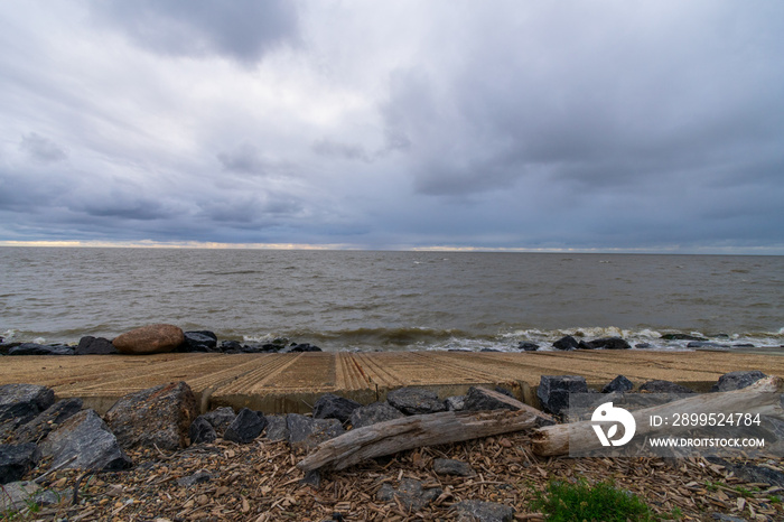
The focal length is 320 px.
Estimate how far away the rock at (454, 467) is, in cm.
255.1
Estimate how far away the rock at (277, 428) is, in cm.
313.1
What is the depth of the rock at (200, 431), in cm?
308.8
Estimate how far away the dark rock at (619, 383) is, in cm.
395.1
